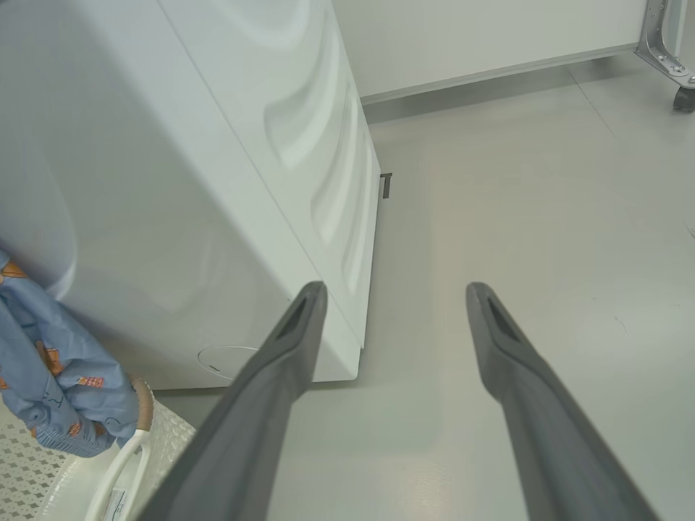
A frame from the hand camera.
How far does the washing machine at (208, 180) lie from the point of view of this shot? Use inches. Around 8.6 in
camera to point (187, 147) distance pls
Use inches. Around 8.1 in
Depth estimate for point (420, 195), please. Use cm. Around 68.8 cm
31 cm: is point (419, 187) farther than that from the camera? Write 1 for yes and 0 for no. 1
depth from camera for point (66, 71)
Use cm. Around 18.2 cm
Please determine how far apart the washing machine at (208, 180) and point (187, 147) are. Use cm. Around 2.0 cm
